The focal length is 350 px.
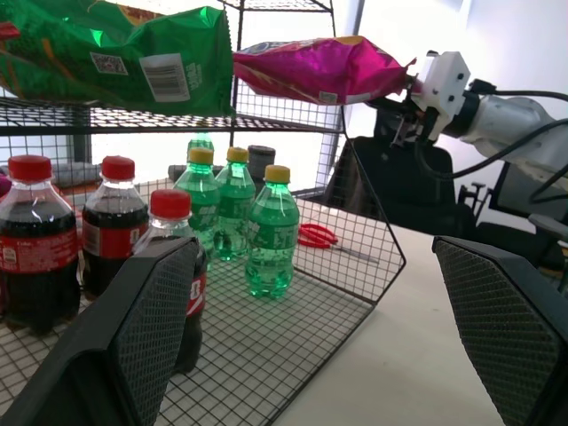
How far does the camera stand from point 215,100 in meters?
0.244

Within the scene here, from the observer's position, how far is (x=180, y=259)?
0.289ft

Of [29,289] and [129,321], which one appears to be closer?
[129,321]

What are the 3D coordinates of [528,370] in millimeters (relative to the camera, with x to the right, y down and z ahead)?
(46, 29, 64)

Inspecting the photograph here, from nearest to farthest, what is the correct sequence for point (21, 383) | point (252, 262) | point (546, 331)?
point (546, 331) → point (21, 383) → point (252, 262)

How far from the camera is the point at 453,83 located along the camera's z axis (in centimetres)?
32.1

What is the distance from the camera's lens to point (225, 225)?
483 millimetres

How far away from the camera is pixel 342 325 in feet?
1.325

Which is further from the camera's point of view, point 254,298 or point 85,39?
point 254,298

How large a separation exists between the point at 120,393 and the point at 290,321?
35.1 centimetres

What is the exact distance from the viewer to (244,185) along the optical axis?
0.477 meters

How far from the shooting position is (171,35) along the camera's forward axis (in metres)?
0.181

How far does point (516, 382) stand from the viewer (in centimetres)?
6.8

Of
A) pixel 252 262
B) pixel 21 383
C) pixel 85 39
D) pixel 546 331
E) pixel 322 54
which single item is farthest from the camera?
pixel 252 262

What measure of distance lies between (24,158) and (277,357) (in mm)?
284

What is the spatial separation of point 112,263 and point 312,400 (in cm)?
22.4

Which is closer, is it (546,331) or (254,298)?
(546,331)

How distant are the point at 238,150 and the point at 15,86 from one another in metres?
0.267

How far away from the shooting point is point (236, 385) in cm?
30.0

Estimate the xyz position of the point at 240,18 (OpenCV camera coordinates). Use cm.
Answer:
(-6.2, -28.0, 48.8)

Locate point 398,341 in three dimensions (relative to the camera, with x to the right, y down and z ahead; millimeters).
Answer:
(130, 142, 391)

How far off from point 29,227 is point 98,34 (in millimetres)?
181

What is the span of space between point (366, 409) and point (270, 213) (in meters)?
0.213
